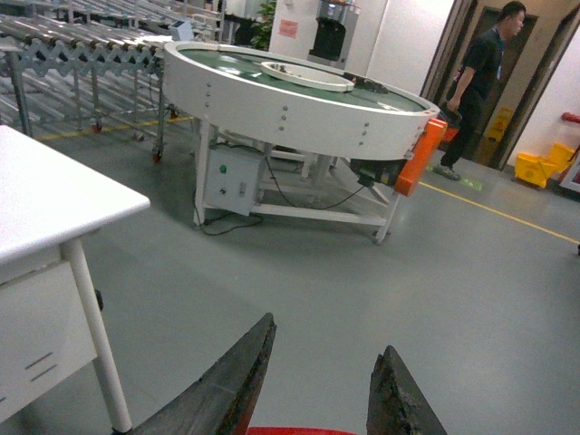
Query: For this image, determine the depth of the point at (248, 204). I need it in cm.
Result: 187.3 cm
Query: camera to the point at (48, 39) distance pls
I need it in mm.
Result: 1767 mm
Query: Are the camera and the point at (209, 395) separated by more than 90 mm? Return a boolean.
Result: False
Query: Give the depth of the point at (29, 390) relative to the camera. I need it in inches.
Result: 27.7 in
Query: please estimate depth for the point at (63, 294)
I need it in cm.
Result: 71.9 cm
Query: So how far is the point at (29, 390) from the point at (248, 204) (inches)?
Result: 50.3 in
